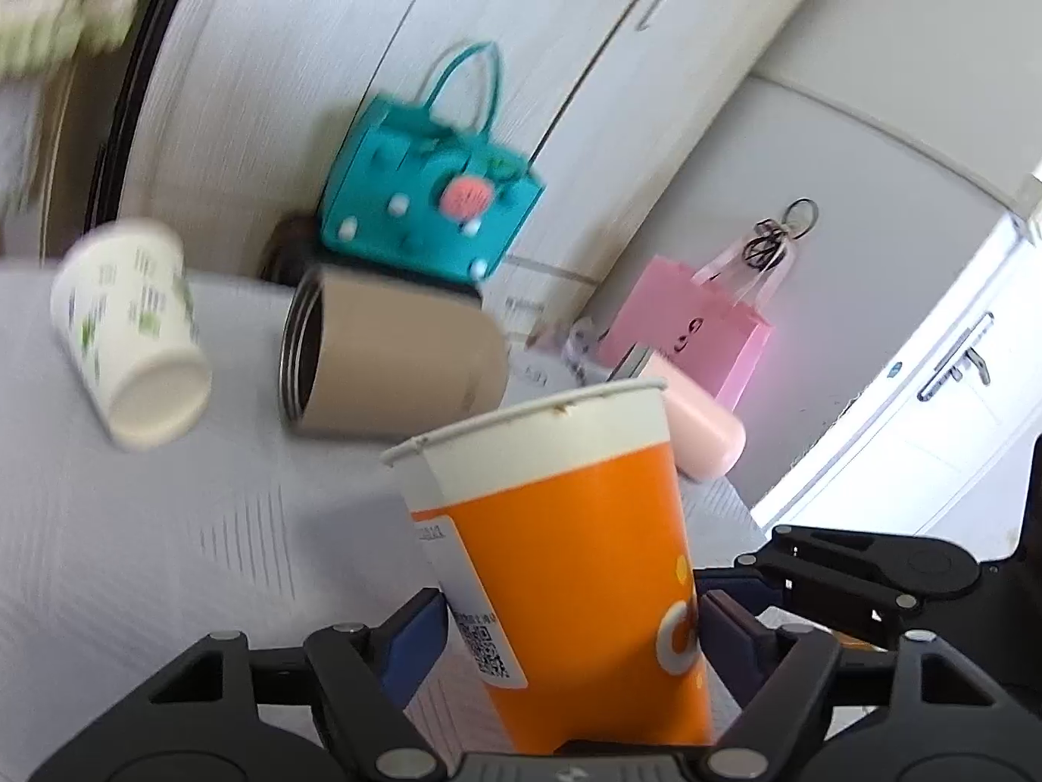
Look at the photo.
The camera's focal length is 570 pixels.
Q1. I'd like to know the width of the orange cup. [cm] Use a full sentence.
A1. A grasp on the orange cup requires a jaw opening of about 6.2 cm.

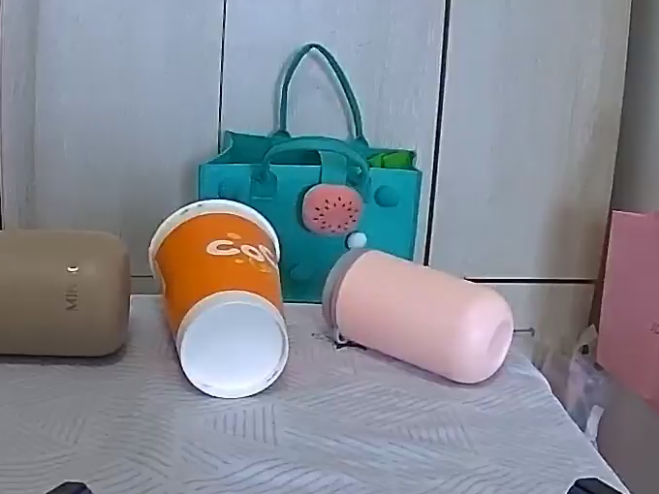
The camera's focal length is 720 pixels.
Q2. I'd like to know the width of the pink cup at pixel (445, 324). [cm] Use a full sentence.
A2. A grasp on the pink cup at pixel (445, 324) requires a jaw opening of about 5.8 cm.

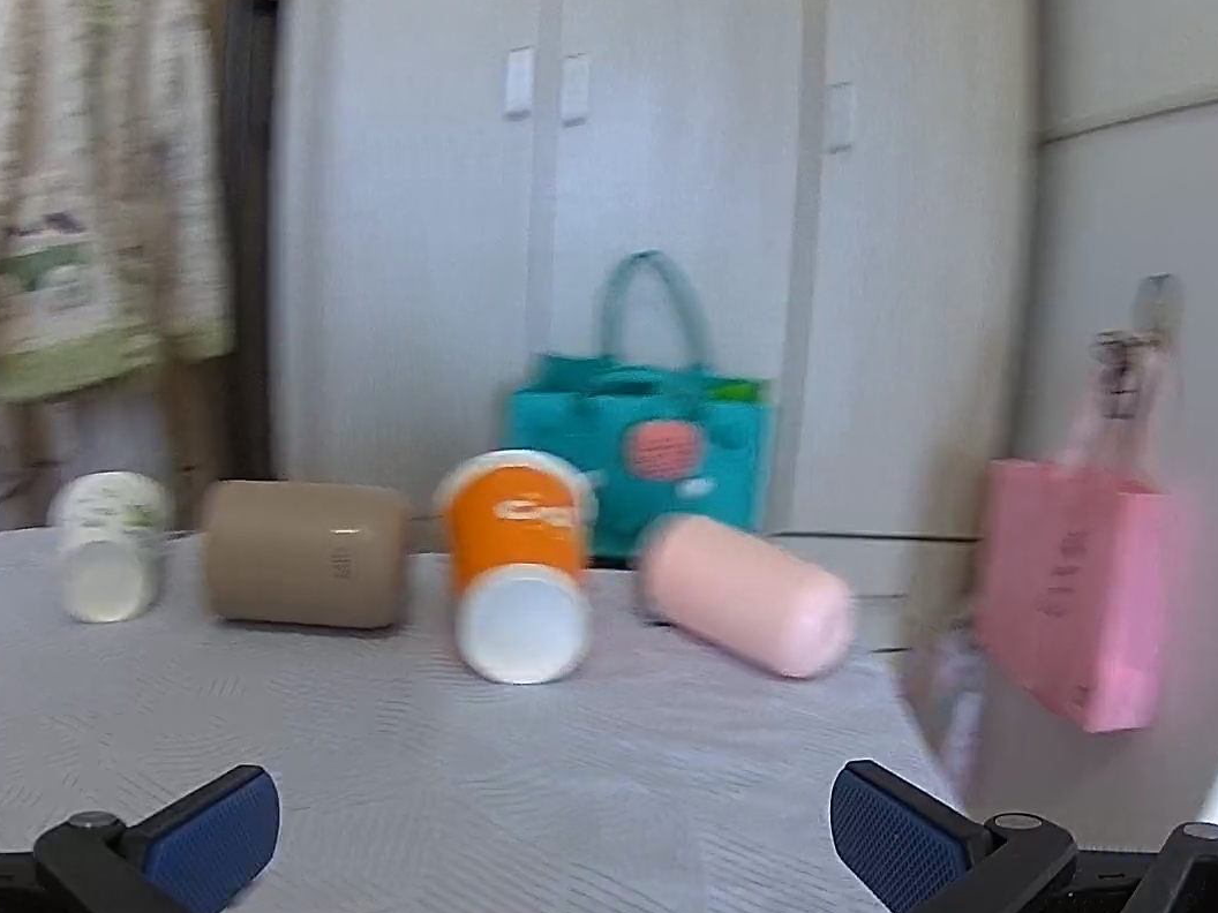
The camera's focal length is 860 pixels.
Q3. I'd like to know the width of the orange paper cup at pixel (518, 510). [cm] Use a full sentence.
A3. A grasp on the orange paper cup at pixel (518, 510) requires a jaw opening of about 6.5 cm.

